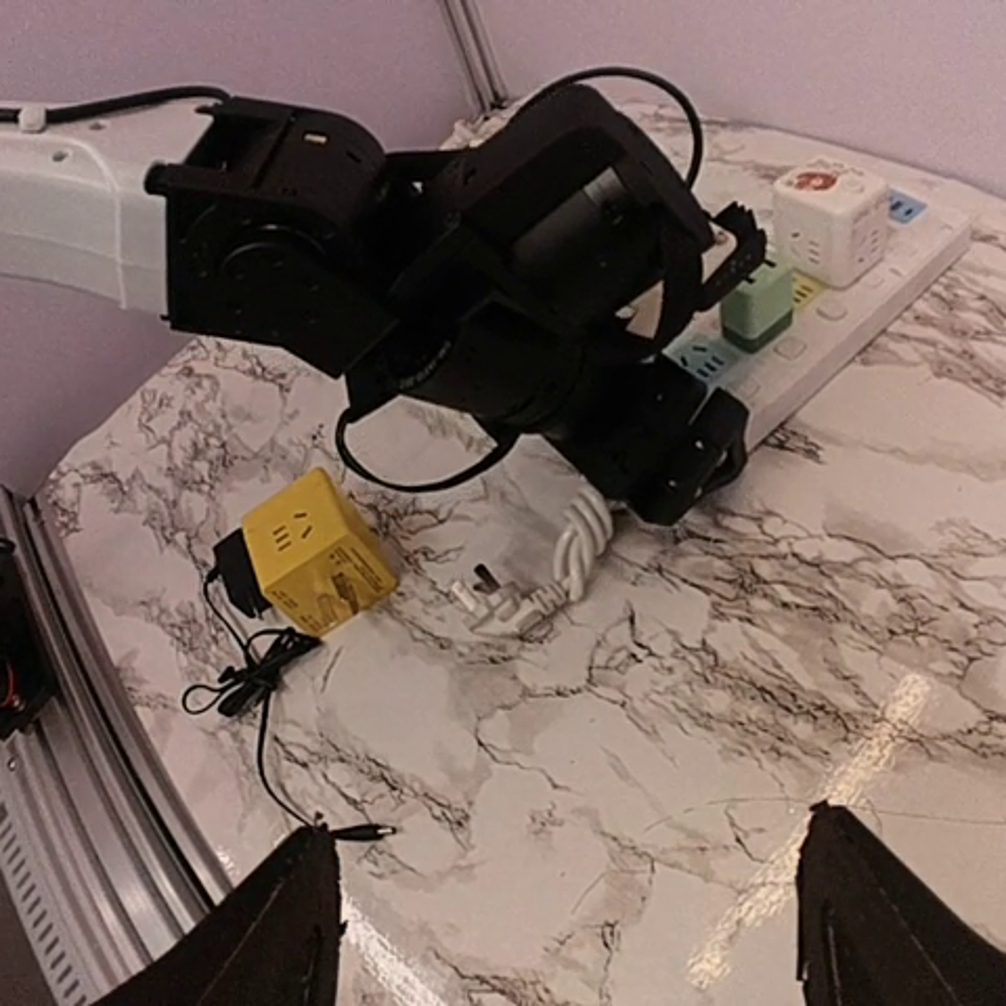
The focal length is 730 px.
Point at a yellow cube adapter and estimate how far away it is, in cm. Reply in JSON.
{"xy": [321, 566], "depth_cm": 36.1}
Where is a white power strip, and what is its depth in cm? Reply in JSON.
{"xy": [837, 323], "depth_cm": 40.4}
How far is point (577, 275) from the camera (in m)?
0.220
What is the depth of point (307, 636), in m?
0.389
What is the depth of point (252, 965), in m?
0.062
